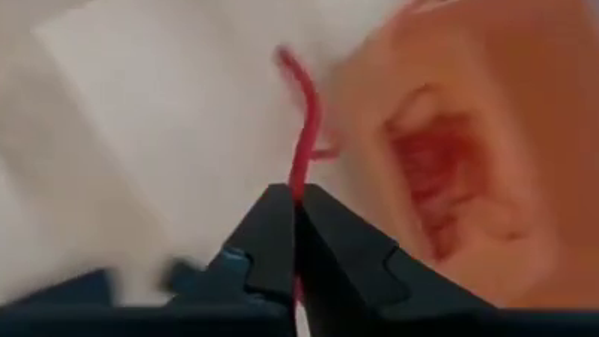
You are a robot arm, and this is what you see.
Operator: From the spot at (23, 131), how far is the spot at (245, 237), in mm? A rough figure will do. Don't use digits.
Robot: One hundred ninety-seven millimetres
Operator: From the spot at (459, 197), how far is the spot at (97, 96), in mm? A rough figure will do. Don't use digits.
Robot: Two hundred thirty millimetres
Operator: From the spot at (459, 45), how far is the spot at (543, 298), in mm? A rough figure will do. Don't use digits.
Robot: One hundred sixty-seven millimetres
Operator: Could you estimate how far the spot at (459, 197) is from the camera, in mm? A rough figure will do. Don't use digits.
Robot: Three hundred twenty-six millimetres
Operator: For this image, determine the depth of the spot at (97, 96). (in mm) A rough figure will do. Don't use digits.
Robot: Two hundred forty-three millimetres
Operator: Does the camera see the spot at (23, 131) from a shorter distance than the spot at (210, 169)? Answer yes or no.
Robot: Yes
